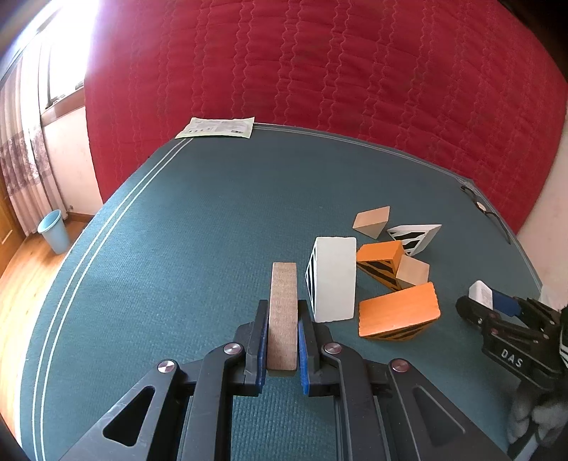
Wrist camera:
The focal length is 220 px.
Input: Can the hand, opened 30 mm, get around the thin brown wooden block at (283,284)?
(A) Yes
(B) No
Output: (A)
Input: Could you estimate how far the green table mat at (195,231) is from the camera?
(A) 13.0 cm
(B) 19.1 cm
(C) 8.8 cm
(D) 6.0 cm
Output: (B)
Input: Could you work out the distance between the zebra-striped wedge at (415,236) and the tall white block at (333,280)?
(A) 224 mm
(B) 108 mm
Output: (B)
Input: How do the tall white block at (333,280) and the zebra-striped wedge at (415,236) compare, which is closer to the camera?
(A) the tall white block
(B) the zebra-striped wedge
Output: (A)
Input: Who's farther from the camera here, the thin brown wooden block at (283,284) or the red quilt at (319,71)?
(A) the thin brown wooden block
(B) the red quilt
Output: (B)
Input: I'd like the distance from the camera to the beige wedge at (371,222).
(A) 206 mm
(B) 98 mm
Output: (A)
